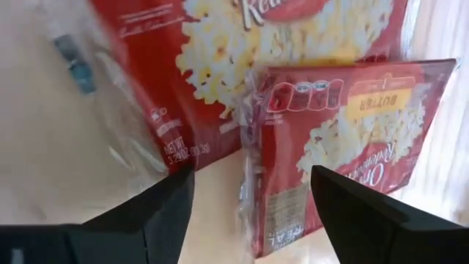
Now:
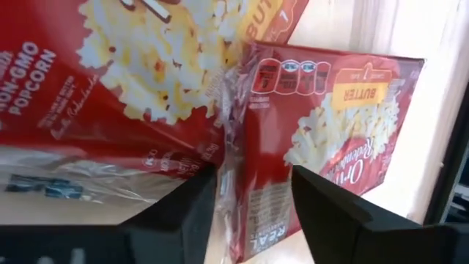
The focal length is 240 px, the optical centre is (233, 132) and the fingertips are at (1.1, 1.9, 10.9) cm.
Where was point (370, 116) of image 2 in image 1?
[391, 122]
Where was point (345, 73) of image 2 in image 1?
[361, 85]
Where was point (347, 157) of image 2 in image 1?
[366, 161]
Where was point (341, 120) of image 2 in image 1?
[357, 128]
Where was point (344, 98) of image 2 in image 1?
[360, 108]
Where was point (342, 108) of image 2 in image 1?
[358, 118]
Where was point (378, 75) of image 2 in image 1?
[399, 83]
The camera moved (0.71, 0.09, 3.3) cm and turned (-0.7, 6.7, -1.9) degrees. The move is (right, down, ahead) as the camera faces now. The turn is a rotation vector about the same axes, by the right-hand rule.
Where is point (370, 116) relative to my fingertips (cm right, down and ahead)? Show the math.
In image 1: (391, 122)
Lens distortion: small, but the shift is too small to rely on once the turn is undone
Estimated depth ≈ 15.9 cm
Right of the camera = (x − centre x) × depth ÷ focal length = (370 − 233) × 15.9 ÷ 240 = 9.1 cm
Down from the camera = (y − centre y) × depth ÷ focal length = (116 − 132) × 15.9 ÷ 240 = -1.1 cm
From the fingertips = (right, down, depth) − fingertips = (9.1, -1.1, 15.9) − (1.1, 1.9, 10.9) = (8.0, -3.0, 5.0) cm
If I closed now, would that point be between the fingertips? no
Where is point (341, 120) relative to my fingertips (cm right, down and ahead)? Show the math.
In image 1: (357, 128)
Lens distortion: small, but the shift is too small to rely on once the turn is undone
Estimated depth ≈ 13.8 cm
Right of the camera = (x − centre x) × depth ÷ focal length = (341 − 233) × 13.8 ÷ 240 = 6.2 cm
Down from the camera = (y − centre y) × depth ÷ focal length = (120 − 132) × 13.8 ÷ 240 = -0.7 cm
From the fingertips = (right, down, depth) − fingertips = (6.2, -0.7, 13.8) − (1.1, 1.9, 10.9) = (5.1, -2.6, 2.9) cm
If I closed now, would that point be between the fingertips? no
